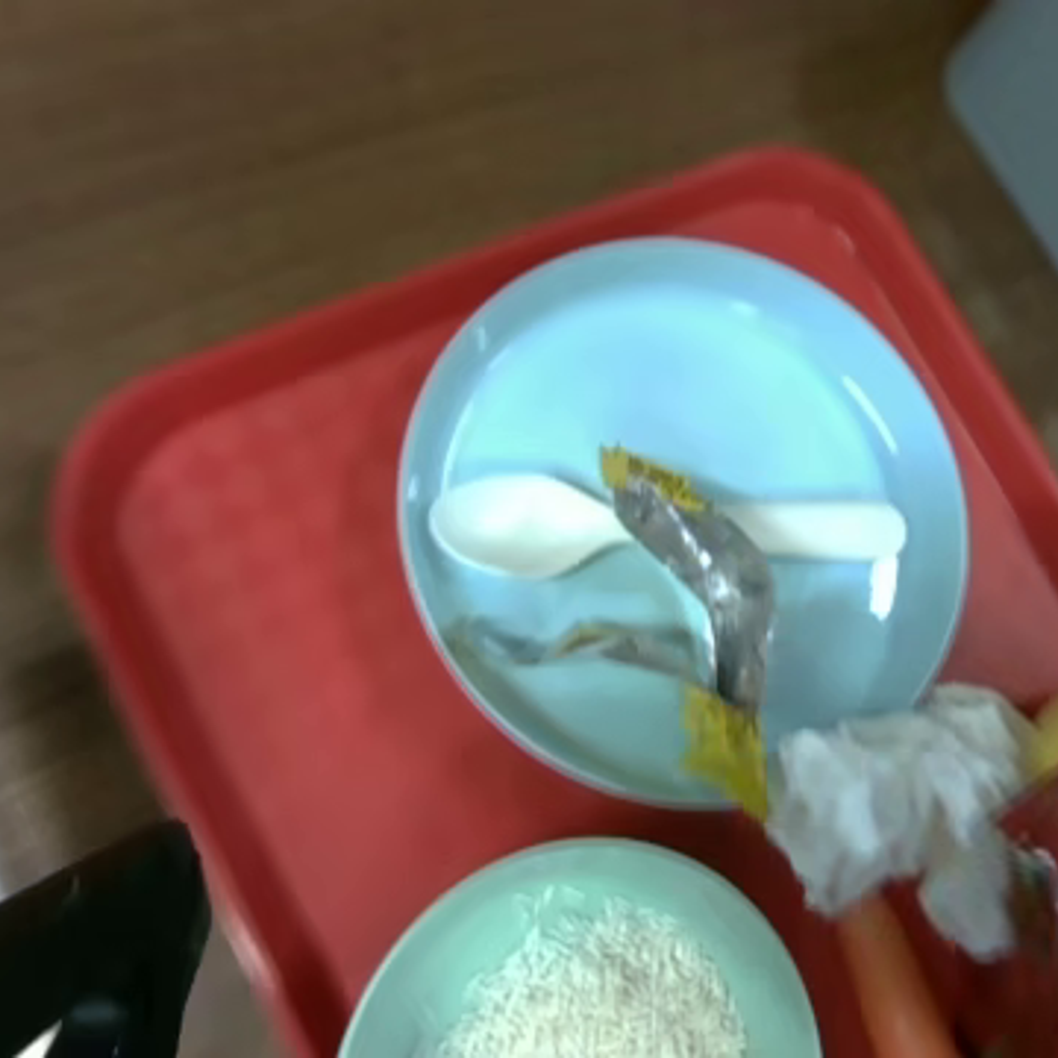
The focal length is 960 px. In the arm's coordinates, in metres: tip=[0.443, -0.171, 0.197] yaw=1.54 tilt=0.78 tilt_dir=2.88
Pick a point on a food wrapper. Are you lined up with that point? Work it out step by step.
Food wrapper: at (718, 592)
Spot straight below the gripper: (522, 836)
Offset right in the picture ≈ 0.050 m
Offset up in the picture ≈ 0.069 m
Picture right, in the arm's axes = (cos(yaw), sin(yaw)) = (cos(1.54), sin(1.54)) = (0.031, 1.000)
Picture up, in the arm's axes = (-sin(yaw), cos(yaw)) = (-1.000, 0.031)
Move = offset right · picture right + offset up · picture up = 0.050 · (0.031, 1.000) + 0.069 · (-1.000, 0.031) = (-0.067, 0.052) m
Target = tip + move = (0.443, -0.171) + (-0.067, 0.052) = (0.376, -0.119) m
Distance to move = √((-0.067)² + 0.052²) = 0.085 m
Lined up (within 0.02 m)? 0.085 ≥ 0.02, so no
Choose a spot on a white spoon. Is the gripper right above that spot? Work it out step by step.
White spoon: at (530, 524)
Spot straight below the gripper: (522, 836)
Offset right in the picture ≈ -0.004 m
Offset up in the picture ≈ 0.092 m
Picture right, in the arm's axes = (cos(yaw), sin(yaw)) = (cos(1.54), sin(1.54)) = (0.031, 1.000)
Picture up, in the arm's axes = (-sin(yaw), cos(yaw)) = (-1.000, 0.031)
Move = offset right · picture right + offset up · picture up = -0.004 · (0.031, 1.000) + 0.092 · (-1.000, 0.031) = (-0.092, -0.001) m
Target = tip + move = (0.443, -0.171) + (-0.092, -0.001) = (0.351, -0.172) m
Distance to move = √((-0.092)² + (-0.001)²) = 0.092 m
Lined up (within 0.02 m)? 0.092 ≥ 0.02, so no
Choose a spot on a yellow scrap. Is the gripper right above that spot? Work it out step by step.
Yellow scrap: at (650, 477)
Spot straight below the gripper: (522, 836)
Offset right in the picture ≈ 0.032 m
Offset up in the picture ≈ 0.107 m
Picture right, in the arm's axes = (cos(yaw), sin(yaw)) = (cos(1.54), sin(1.54)) = (0.031, 1.000)
Picture up, in the arm's axes = (-sin(yaw), cos(yaw)) = (-1.000, 0.031)
Move = offset right · picture right + offset up · picture up = 0.032 · (0.031, 1.000) + 0.107 · (-1.000, 0.031) = (-0.106, 0.035) m
Target = tip + move = (0.443, -0.171) + (-0.106, 0.035) = (0.337, -0.136) m
Distance to move = √((-0.106)² + 0.035²) = 0.112 m
Lined up (within 0.02 m)? 0.112 ≥ 0.02, so no
